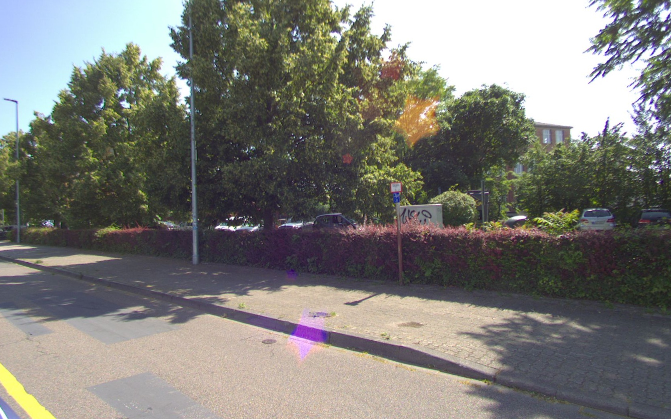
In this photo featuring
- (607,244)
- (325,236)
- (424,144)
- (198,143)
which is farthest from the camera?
(424,144)

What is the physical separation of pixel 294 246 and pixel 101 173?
14385 millimetres

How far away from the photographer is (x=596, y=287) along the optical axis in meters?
6.22

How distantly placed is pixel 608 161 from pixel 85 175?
98.0 feet

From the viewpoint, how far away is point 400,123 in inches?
427

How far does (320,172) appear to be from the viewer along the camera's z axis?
11.0 meters

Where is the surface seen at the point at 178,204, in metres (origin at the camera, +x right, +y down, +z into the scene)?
(-5.66, -0.17, 14.09)

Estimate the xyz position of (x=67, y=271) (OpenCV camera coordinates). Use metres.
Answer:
(-8.23, 1.85, 11.85)

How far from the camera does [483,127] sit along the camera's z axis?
65.4 feet

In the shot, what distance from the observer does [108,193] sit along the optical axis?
2213 cm

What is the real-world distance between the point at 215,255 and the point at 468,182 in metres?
12.4

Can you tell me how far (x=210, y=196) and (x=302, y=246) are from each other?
17.0 feet

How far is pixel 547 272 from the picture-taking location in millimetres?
6569

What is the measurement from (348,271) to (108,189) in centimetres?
1842

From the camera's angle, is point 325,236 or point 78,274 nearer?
point 325,236

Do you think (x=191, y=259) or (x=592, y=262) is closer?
(x=592, y=262)

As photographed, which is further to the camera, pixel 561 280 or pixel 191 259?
pixel 191 259

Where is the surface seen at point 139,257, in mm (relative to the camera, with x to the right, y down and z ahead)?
(-7550, 1804, 14966)

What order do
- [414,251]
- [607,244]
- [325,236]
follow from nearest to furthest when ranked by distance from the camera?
1. [607,244]
2. [414,251]
3. [325,236]

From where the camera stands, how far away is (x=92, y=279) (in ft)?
34.0

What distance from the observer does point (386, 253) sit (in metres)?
8.33

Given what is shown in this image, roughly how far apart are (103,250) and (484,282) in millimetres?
16520

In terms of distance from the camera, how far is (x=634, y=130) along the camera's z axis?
25.2m
